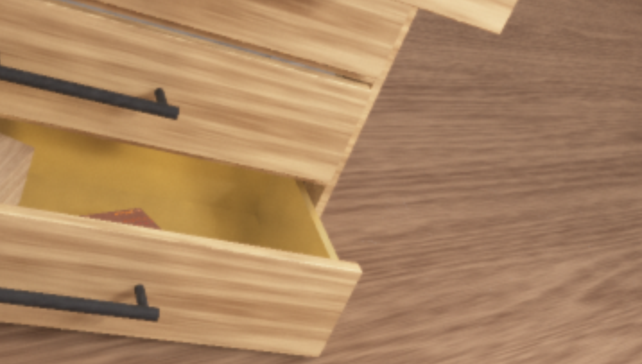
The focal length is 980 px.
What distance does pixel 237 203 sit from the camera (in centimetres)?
101.2

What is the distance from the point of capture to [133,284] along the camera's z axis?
75.9 cm

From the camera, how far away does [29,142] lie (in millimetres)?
913

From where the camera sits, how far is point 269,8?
79.3 centimetres

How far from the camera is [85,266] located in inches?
29.04

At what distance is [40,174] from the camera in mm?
933

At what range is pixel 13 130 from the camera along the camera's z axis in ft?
2.96

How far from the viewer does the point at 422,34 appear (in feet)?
6.11

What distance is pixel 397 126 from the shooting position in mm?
1424
